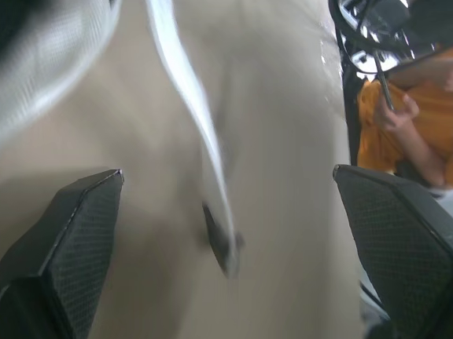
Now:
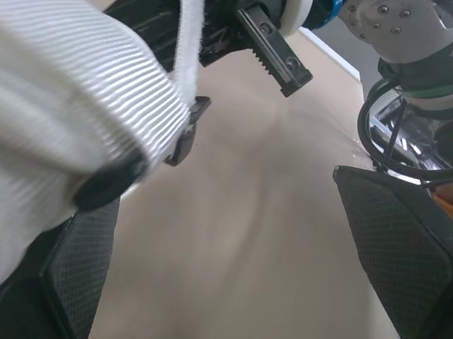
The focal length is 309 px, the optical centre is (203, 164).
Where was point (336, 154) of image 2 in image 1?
[304, 39]
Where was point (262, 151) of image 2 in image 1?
[224, 36]
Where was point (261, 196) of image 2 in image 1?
[226, 87]
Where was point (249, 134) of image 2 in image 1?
[208, 15]
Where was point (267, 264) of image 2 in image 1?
[236, 160]
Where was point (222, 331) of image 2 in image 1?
[193, 234]
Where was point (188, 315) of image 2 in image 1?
[154, 223]
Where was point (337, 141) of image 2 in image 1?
[304, 25]
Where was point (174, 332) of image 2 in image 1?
[140, 242]
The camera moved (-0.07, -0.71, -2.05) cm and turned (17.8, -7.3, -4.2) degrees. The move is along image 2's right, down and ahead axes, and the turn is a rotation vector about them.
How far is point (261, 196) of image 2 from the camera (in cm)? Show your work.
Same point in image 1: (226, 87)
Lens distortion: small
Without the rotation = (226, 87) rotated by (-17.8, 7.3, 4.2) degrees = (267, 187)
Shift in y = 187 − 196 = -9 px, too small to triangulate
Depth ≈ 18.8 cm
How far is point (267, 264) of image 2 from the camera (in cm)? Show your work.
Same point in image 1: (236, 160)
Lens distortion: small
Without the rotation = (236, 160) rotated by (-17.8, 7.3, 4.2) degrees = (276, 264)
Shift in x = 276 − 267 = 9 px, too small to triangulate
Depth ≈ 15.2 cm
